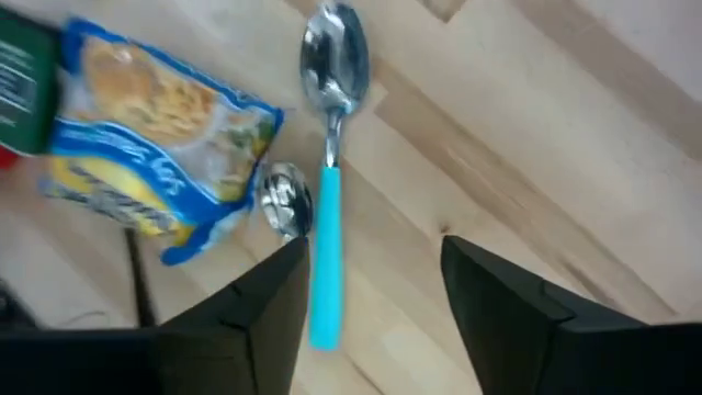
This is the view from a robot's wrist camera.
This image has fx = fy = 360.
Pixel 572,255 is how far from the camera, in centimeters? 18.4
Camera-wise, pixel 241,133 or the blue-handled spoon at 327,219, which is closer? pixel 241,133
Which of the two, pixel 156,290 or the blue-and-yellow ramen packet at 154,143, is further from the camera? pixel 156,290
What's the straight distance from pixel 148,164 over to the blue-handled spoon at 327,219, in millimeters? 96
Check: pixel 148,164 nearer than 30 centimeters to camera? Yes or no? yes
